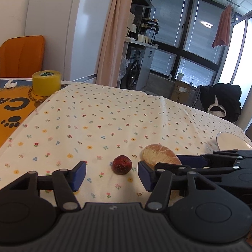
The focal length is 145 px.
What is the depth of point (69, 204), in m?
0.058
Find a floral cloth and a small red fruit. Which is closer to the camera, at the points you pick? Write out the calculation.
Floral cloth: at (95, 120), depth ≈ 27.7 cm
Small red fruit: at (122, 167), depth ≈ 17.9 cm
Depths: 17.9 < 27.7
Answer: small red fruit
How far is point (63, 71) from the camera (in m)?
0.798
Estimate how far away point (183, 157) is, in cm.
18.9
